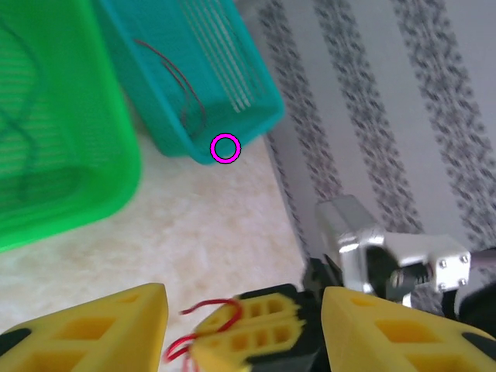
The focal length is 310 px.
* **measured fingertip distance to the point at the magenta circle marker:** 367 millimeters.
